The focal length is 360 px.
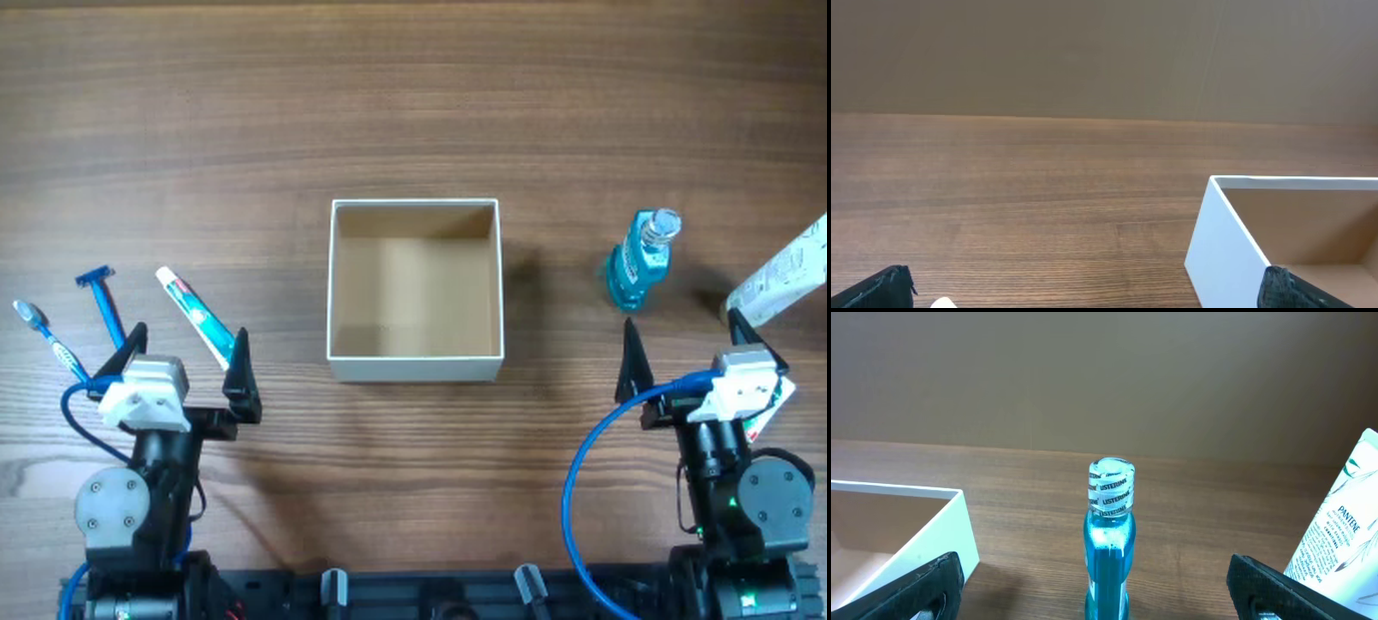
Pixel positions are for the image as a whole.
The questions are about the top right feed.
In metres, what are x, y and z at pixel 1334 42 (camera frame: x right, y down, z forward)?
(0.383, -0.185, 0.618)

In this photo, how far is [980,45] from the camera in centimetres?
53.4

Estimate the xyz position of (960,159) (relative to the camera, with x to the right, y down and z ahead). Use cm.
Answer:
(-19.1, 0.7, 47.2)

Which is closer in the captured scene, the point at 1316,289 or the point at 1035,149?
the point at 1316,289

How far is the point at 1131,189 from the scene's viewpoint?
0.45 metres

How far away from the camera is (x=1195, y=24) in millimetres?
567

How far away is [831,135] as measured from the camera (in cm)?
49.1

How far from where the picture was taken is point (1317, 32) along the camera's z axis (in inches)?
23.74

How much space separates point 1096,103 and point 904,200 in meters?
0.33

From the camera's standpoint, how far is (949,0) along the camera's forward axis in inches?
19.53

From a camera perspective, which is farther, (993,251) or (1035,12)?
(1035,12)

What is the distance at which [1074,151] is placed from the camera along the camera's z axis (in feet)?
1.70

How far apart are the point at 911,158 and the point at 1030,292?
0.27 m

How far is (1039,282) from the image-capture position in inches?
12.23

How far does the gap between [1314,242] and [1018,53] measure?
45.3 cm

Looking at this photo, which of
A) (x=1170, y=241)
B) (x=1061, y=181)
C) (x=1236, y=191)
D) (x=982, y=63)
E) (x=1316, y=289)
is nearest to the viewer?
(x=1316, y=289)

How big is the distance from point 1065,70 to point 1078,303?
380 mm

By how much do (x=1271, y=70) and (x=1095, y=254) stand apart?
1.547ft

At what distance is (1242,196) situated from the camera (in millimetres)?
306

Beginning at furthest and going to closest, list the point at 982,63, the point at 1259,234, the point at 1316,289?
1. the point at 982,63
2. the point at 1259,234
3. the point at 1316,289

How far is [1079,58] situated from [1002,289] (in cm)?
37.9

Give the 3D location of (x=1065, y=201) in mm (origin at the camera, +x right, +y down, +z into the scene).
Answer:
(-45, 54, 414)

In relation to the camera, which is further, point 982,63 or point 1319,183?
point 982,63
